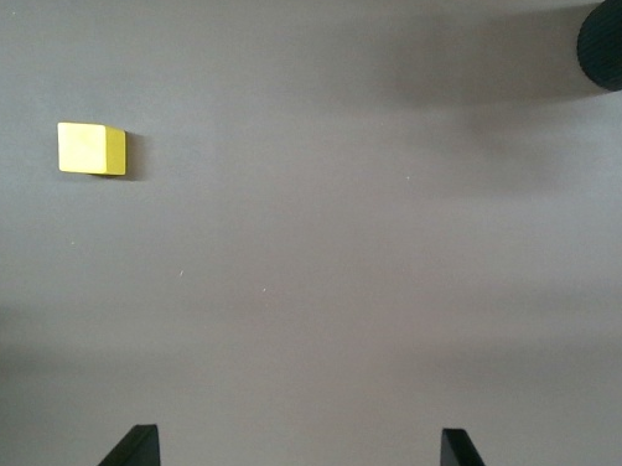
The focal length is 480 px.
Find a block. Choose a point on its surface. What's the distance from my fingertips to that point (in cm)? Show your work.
Where the fingertips would meet: at (304, 440), depth: about 16.4 cm
Block: at (92, 150), depth: about 48.5 cm
Forward = object depth - fingertip depth = 48.5 - 16.4 = 32.1 cm
Right of the fingertips: about -23.8 cm
Down from the fingertips: about -17.7 cm
Total distance = sqrt(forward^2 + right^2 + down^2) = sqrt(32.1^2 + (-23.8)^2 + (-17.7)^2) = 43.7 cm
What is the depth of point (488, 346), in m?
0.561
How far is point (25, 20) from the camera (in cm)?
51.4
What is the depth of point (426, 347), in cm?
56.2
